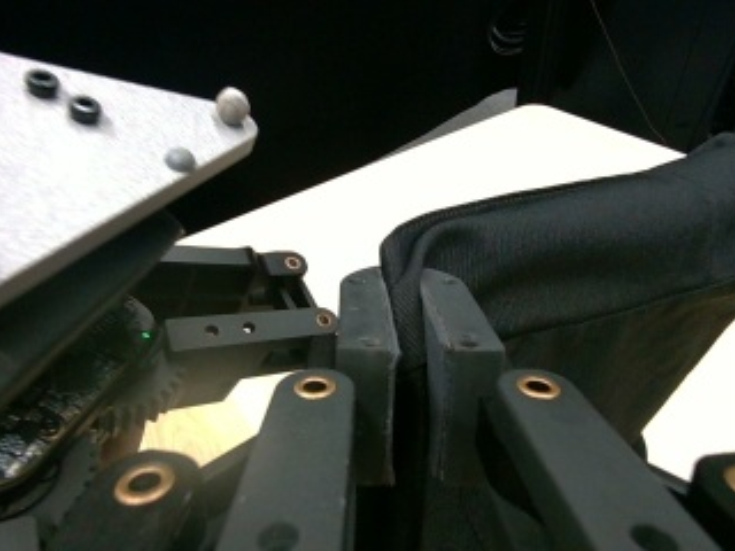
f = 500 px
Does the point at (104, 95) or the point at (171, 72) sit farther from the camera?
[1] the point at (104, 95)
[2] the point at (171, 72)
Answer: [2] the point at (171, 72)
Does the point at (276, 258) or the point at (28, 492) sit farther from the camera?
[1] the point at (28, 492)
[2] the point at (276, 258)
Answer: [2] the point at (276, 258)
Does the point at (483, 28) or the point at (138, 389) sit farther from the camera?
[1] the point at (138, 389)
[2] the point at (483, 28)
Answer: [2] the point at (483, 28)
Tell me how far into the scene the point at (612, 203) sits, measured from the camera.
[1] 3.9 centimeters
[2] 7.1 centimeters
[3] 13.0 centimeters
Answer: [3] 13.0 centimeters
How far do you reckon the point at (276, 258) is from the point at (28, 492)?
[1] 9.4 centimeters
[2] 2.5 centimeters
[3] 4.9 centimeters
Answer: [1] 9.4 centimeters
